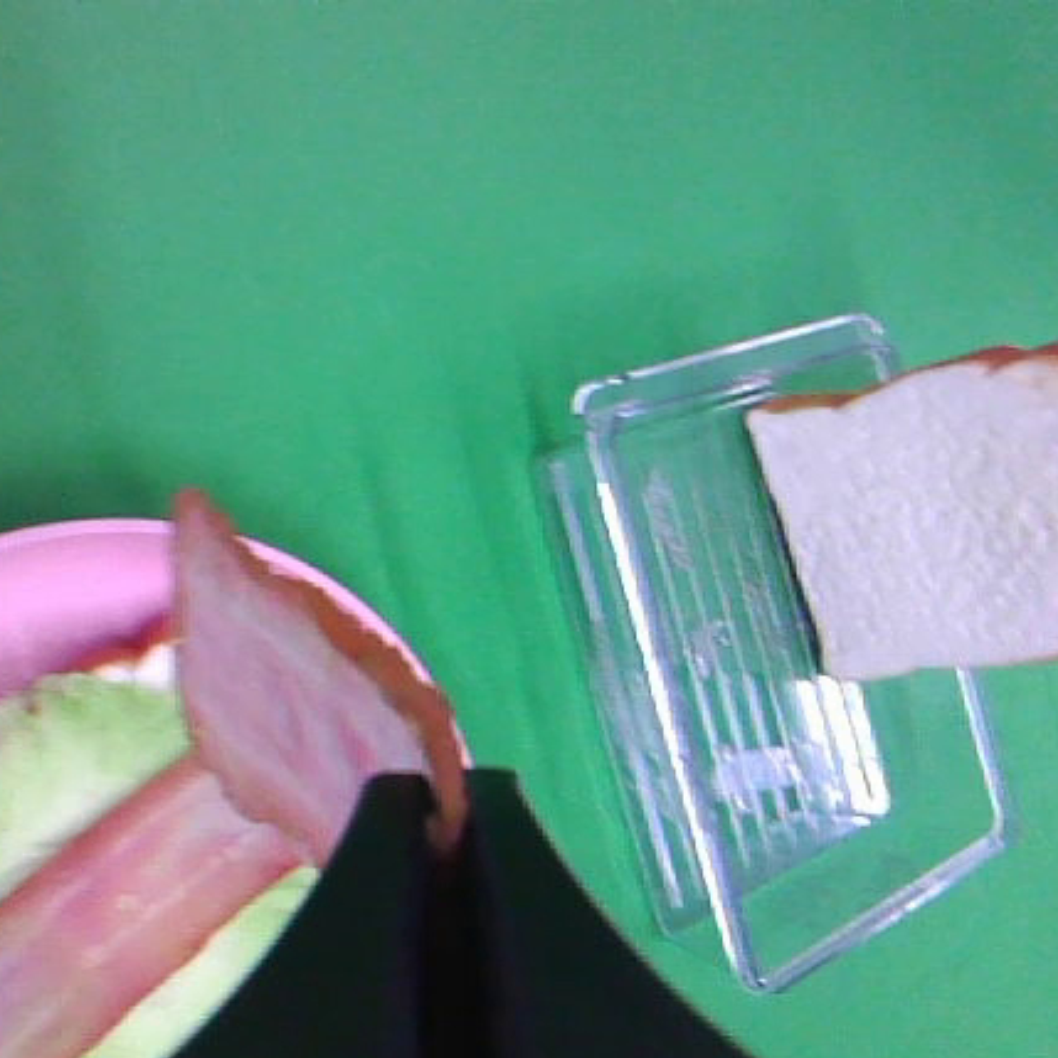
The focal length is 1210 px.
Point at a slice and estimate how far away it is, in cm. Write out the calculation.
Location: (992, 506)
Edge pixels: (951, 362), (1022, 660)
Apparent span = √((1022 - 951)² + (660 - 362)²) = 306 px
Physical span ≈ 9.7 cm
Distance = focal length · physical span / apparent span = 1210 · 9.7 / 306 = 38.4 cm
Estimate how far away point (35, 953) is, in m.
0.289
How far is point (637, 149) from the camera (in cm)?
44.3
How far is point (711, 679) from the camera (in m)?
0.434
